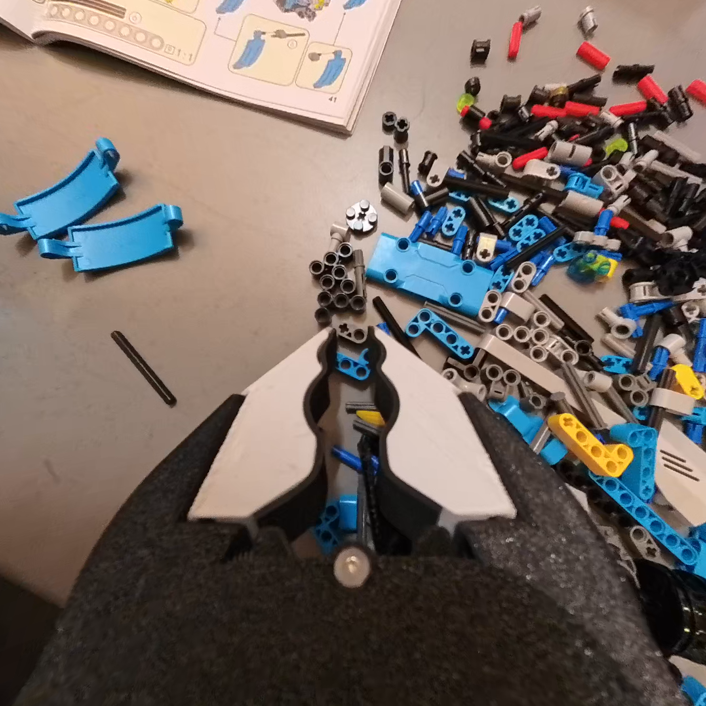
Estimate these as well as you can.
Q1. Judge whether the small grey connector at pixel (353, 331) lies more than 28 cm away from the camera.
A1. no

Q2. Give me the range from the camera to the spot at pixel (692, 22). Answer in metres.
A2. approximately 0.163 m

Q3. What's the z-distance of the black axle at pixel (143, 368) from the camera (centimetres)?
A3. approximately 15.9 cm

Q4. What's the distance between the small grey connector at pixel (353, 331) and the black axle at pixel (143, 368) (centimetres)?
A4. approximately 10.5 cm

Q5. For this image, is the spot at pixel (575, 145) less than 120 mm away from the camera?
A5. no

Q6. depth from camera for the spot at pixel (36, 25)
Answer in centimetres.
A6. approximately 18.0 cm

